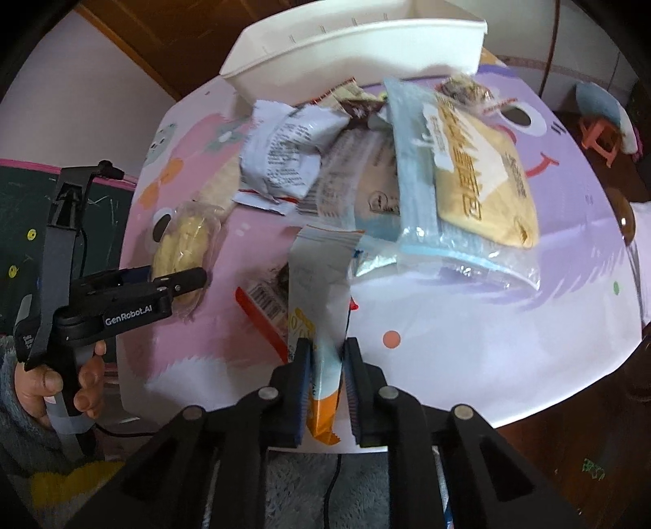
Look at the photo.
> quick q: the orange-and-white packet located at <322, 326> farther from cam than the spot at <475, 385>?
no
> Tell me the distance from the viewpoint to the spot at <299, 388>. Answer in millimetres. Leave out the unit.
85
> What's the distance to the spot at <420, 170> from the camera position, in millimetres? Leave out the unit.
117
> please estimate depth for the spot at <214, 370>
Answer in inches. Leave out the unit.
8.2
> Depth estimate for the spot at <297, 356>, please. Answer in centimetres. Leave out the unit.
10.4
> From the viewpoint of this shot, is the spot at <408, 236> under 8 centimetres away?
no
